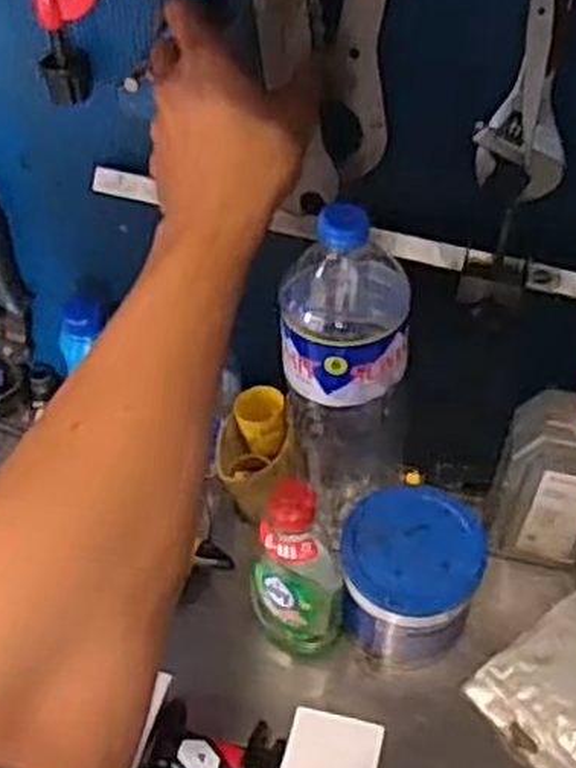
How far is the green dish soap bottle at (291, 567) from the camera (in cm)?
64.8
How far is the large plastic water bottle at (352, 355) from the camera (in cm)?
66.7
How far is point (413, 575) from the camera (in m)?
0.627
